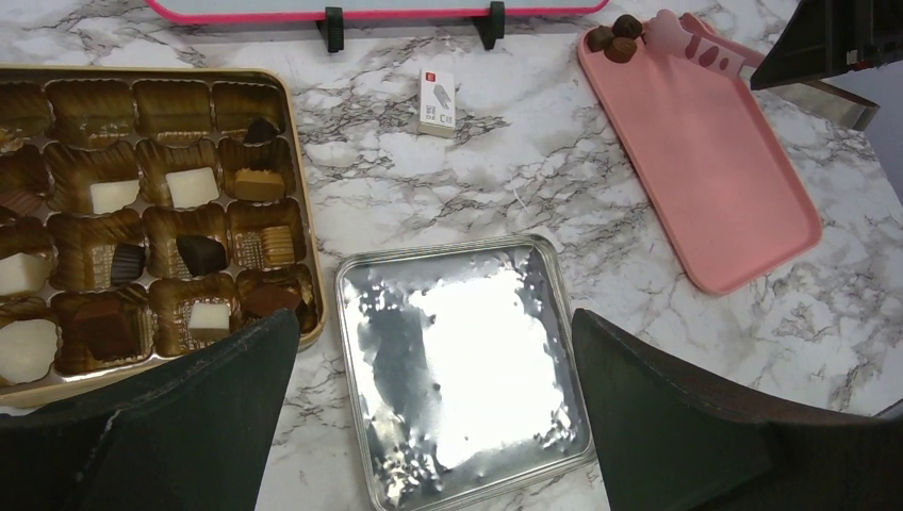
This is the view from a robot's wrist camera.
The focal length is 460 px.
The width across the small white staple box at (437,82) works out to 31 mm.
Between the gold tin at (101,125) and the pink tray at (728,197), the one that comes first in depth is the gold tin.
